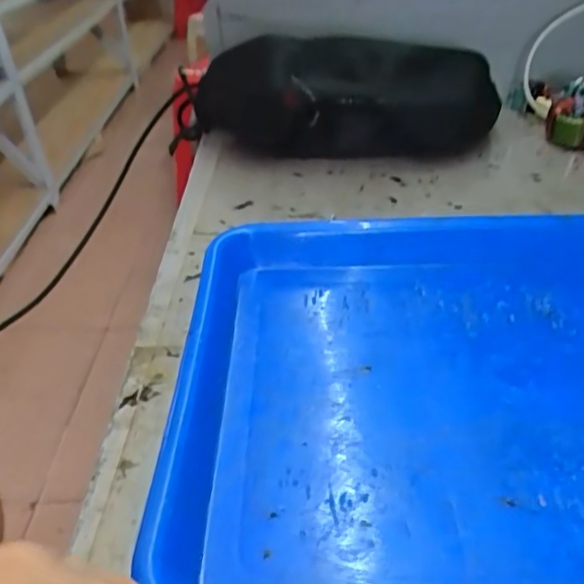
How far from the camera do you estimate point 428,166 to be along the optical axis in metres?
0.492

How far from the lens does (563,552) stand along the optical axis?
21.7cm

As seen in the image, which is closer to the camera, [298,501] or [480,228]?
[298,501]

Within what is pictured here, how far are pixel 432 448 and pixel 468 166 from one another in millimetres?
304

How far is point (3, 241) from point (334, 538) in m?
1.899

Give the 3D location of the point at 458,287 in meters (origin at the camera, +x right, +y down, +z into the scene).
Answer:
(0.104, -0.003, 0.350)

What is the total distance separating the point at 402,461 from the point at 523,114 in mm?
429

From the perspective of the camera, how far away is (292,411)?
0.279m

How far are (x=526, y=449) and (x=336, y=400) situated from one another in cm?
9.1

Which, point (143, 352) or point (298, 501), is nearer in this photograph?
point (298, 501)

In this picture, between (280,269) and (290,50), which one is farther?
(290,50)

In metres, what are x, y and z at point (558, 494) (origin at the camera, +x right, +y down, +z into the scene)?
(0.113, 0.086, 0.237)

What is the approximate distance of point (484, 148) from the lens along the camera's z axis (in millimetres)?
492

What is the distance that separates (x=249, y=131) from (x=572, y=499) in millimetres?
463

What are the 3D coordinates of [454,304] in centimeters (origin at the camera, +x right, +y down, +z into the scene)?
(9.8, 0.7, 33.9)

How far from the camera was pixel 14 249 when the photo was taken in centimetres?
187.3

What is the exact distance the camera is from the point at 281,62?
1.666 feet

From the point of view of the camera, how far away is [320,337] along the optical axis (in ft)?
1.046

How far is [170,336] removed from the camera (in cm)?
33.5

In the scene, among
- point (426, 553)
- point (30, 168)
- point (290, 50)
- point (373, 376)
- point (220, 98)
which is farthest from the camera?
point (30, 168)

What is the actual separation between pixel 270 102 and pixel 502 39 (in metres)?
0.262

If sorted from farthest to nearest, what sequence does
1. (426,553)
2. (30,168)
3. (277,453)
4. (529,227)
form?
(30,168) > (529,227) > (277,453) > (426,553)

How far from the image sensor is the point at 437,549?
0.221 m
